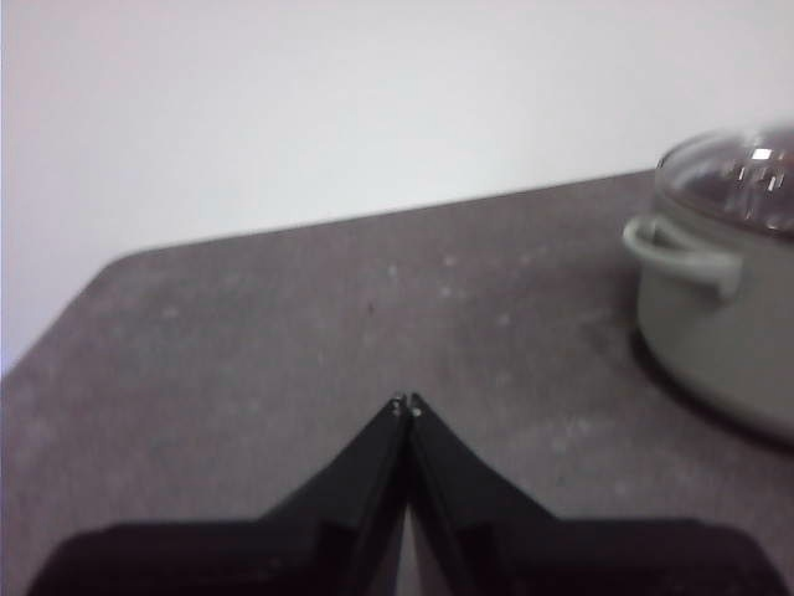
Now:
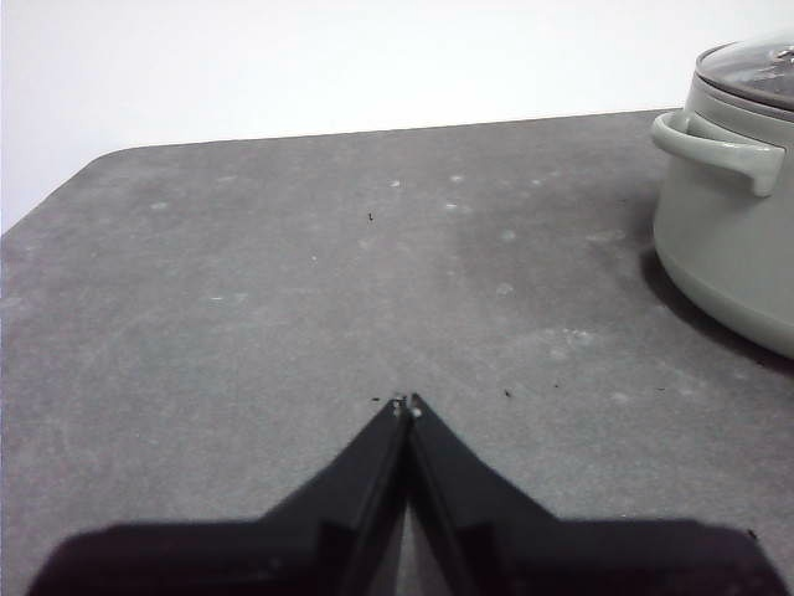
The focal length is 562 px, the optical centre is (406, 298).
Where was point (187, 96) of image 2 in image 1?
[191, 199]
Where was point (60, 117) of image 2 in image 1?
[71, 228]
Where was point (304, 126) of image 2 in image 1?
[302, 216]
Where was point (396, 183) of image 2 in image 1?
[393, 270]
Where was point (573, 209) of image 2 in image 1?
[562, 287]
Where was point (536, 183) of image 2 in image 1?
[526, 261]
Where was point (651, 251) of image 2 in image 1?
[638, 333]
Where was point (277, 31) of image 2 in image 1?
[271, 135]
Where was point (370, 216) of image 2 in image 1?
[370, 308]
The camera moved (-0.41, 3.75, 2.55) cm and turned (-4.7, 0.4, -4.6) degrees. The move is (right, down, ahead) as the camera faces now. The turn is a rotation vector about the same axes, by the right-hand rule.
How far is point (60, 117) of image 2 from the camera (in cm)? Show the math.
Match in image 1: (71, 228)
Lens distortion: small
Without the rotation = (71, 228) rotated by (4.7, -0.4, 4.6) degrees = (69, 153)
Disparity in y = 153 - 117 = 36 px
Pixels from centre = 153 - 298 = -145 px
Depth = (focal length * move down - pixels from centre * move ahead) / disparity = (562 * 3.75 - (-145) * 2.55) / 36 = (2107.5 - (-369.75)) / 36 = 2477.25 / 36 = 68.8 cm
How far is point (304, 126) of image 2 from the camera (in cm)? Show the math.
Match in image 1: (302, 216)
Lens distortion: small
Without the rotation = (302, 216) rotated by (4.7, -0.4, 4.6) degrees = (305, 160)
Disparity in y = 160 - 126 = 34 px
Pixels from centre = 160 - 298 = -138 px
Depth = (focal length * move down - pixels from centre * move ahead) / disparity = (562 * 3.75 - (-138) * 2.55) / 34 = (2107.5 - (-351.9)) / 34 = 2459.4 / 34 = 72.3 cm
